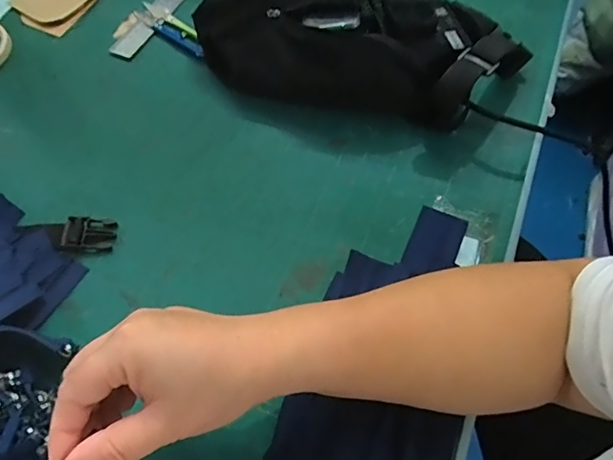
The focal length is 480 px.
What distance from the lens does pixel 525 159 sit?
430 millimetres

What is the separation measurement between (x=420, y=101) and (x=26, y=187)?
362 millimetres

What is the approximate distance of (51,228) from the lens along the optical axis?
16.05 inches

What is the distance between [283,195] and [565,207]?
1101 mm

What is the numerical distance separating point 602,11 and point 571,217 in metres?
0.500

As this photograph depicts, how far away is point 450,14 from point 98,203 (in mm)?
370

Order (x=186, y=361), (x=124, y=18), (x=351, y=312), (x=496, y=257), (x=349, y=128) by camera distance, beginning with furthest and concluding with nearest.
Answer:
(x=124, y=18) > (x=349, y=128) > (x=496, y=257) > (x=351, y=312) > (x=186, y=361)

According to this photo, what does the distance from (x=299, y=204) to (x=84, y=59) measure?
0.299 meters

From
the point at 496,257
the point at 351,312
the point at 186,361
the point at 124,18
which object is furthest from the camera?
the point at 124,18

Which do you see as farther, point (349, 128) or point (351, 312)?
point (349, 128)

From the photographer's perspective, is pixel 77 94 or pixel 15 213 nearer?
pixel 15 213

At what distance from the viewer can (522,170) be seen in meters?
0.426

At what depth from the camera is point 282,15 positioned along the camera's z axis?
441 millimetres

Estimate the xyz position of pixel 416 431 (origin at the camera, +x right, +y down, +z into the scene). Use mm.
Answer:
(71, 130, 312)

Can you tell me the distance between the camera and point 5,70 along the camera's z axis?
0.520m

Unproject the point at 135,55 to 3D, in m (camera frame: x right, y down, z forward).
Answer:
(-0.182, -0.186, 0.513)

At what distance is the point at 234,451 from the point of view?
32.6 cm

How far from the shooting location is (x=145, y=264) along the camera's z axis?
402 millimetres

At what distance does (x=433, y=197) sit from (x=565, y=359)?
0.172 m

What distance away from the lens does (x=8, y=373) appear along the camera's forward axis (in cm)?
34.1

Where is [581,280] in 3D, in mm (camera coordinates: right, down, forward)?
(167, 31, 292)

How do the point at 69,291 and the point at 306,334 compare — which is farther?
the point at 69,291

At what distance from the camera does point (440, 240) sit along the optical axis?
394 mm
